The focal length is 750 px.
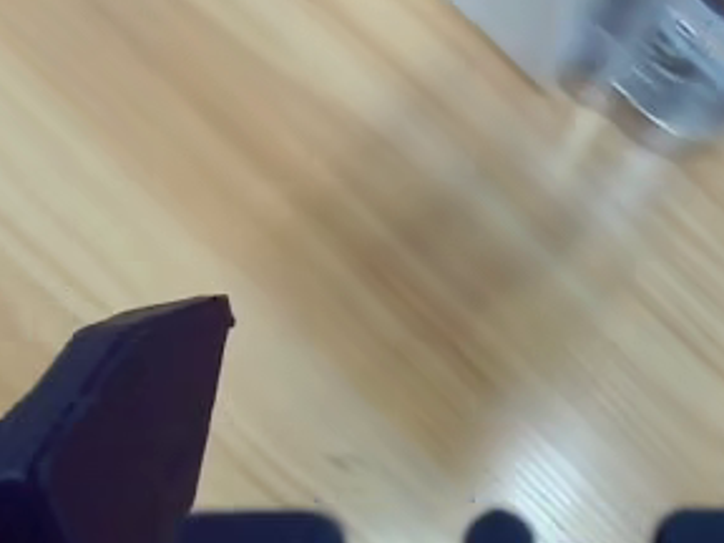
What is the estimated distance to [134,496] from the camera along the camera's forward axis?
0.093m

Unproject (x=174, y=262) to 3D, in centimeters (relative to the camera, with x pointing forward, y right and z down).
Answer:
(29.8, -6.9, -0.3)

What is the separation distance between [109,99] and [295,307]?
0.105 meters

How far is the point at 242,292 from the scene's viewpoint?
0.293 metres

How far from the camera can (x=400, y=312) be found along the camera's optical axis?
0.931ft

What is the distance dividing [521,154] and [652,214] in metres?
0.055

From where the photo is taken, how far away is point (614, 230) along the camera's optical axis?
0.903 ft

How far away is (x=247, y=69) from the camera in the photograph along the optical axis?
303 millimetres

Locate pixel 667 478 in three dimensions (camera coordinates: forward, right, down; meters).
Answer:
(0.263, 0.114, 0.078)

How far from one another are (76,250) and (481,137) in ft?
0.517

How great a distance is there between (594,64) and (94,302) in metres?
0.202

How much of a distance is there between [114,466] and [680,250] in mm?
236

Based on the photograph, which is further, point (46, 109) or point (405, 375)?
point (46, 109)

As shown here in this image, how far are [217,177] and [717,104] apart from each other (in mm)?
181

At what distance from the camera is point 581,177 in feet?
0.916

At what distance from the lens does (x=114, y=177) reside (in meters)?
0.305

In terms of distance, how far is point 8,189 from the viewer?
1.019 ft

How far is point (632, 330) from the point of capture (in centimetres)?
27.0

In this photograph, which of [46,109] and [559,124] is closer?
[559,124]

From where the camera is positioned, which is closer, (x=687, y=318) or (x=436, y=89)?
(x=687, y=318)

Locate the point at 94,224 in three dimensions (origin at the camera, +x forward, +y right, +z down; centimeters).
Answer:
(30.4, -9.8, -1.6)
